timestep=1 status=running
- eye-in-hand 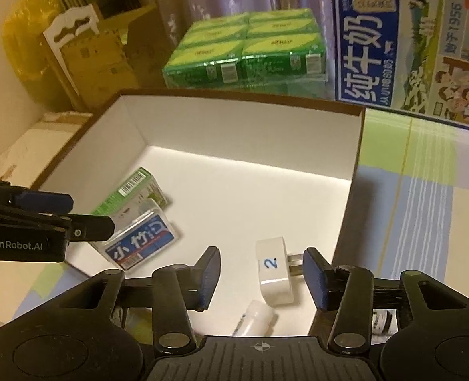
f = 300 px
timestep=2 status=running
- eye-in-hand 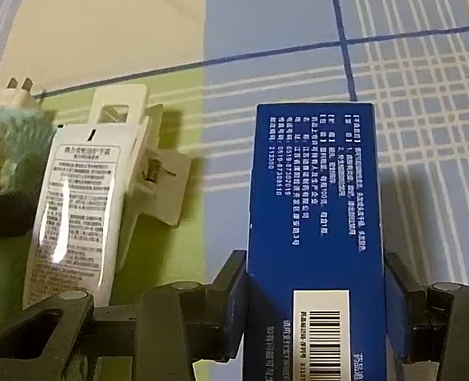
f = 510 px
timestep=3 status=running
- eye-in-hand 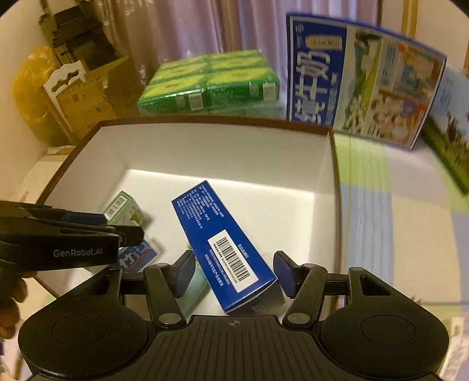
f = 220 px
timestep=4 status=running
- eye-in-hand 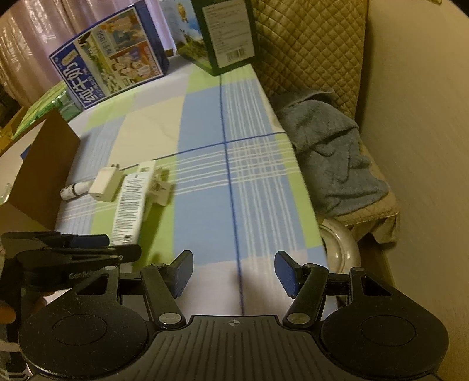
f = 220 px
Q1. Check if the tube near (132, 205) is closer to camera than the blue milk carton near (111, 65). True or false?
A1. True.

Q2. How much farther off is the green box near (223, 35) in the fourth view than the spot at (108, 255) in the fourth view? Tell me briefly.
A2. 19.6 centimetres more distance.

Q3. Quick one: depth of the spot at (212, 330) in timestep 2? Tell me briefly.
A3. The depth is 10.0 centimetres.

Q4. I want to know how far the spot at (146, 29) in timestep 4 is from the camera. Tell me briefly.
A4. Approximately 36.4 centimetres.

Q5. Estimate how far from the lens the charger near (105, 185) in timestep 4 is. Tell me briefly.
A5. 29.6 centimetres from the camera.

